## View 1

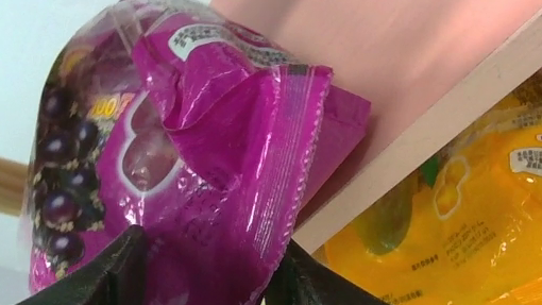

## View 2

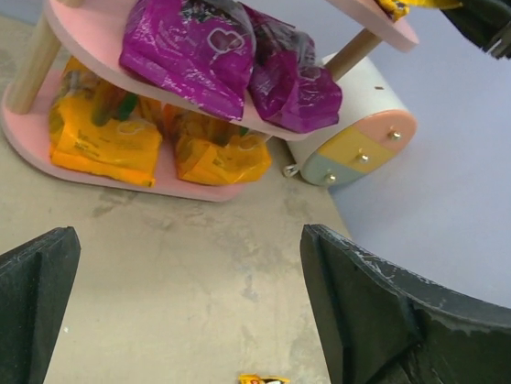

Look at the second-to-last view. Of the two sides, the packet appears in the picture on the right.
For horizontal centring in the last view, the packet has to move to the right.
